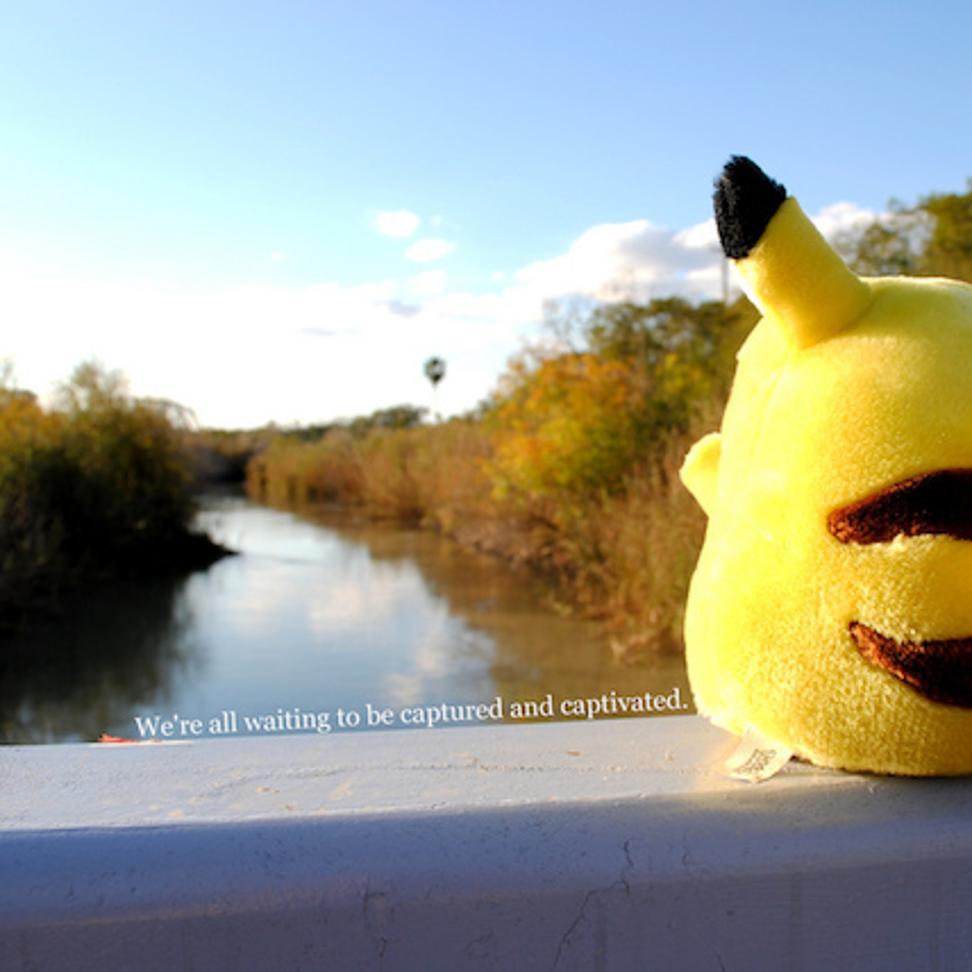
[request] What's the camera depth reading for the pikachu plush toy seen at (914, 512)?
[reply] around 0.294 metres
